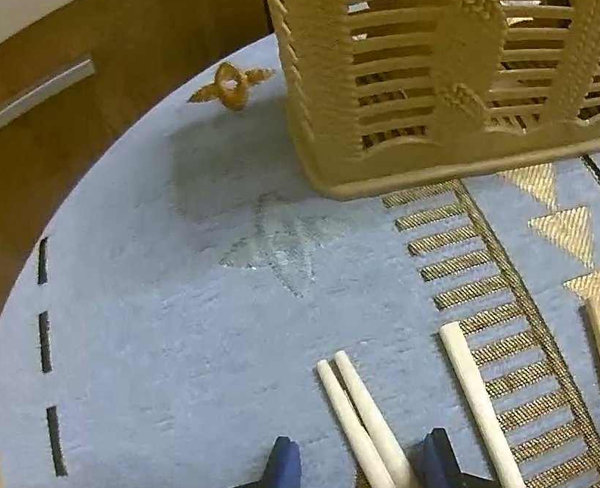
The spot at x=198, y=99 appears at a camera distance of twenty-two centimetres.
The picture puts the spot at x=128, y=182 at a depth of nineteen centimetres.
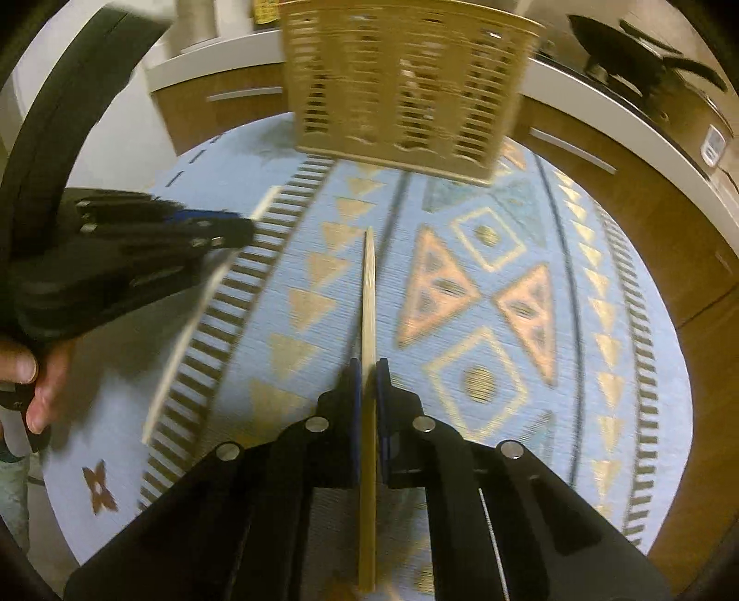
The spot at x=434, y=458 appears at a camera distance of seven centimetres.
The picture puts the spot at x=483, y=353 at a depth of fourteen centimetres.
